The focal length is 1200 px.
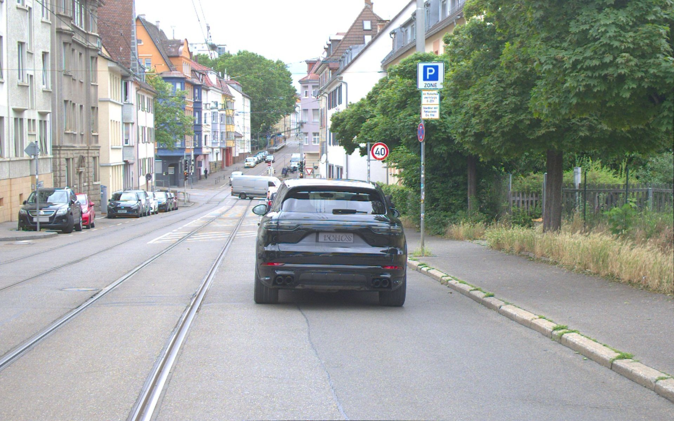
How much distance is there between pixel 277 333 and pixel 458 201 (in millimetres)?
22215

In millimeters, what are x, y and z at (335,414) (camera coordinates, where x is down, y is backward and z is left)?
(1421, -8240, -5)

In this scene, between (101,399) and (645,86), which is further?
(645,86)

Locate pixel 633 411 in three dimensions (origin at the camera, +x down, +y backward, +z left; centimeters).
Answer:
(148, -875, -217)

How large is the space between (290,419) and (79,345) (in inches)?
172

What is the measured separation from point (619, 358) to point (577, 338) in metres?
1.28

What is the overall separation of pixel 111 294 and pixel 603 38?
26.0 feet

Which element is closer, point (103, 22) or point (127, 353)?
point (127, 353)

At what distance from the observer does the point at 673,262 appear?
1679 cm

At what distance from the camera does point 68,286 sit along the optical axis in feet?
62.2

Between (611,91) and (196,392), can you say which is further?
(611,91)

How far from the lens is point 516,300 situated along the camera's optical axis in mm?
16379

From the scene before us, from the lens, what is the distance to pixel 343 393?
9.14 metres

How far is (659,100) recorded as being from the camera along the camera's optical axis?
633 inches

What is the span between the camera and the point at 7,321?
45.4 ft

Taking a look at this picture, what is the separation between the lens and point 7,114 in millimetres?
48847

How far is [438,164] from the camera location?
3579 centimetres

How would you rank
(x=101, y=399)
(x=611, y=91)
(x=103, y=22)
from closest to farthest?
(x=101, y=399)
(x=611, y=91)
(x=103, y=22)

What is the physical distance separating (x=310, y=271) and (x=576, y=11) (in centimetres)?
506

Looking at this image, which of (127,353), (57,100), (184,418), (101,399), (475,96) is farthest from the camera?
(57,100)

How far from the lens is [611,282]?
1821 centimetres

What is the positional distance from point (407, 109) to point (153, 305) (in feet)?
63.3

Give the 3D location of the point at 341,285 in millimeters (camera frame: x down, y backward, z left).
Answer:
(969, -14764, -85)
